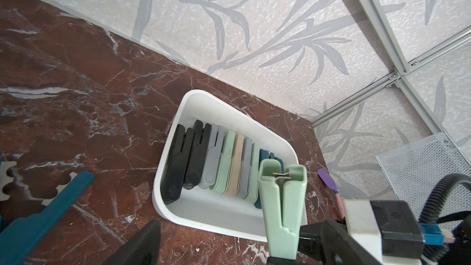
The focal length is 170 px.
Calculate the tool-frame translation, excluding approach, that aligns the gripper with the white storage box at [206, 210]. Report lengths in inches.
2.6 in to the left and 7.7 in down.
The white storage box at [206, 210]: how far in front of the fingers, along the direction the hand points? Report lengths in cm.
Around 17.5 cm.
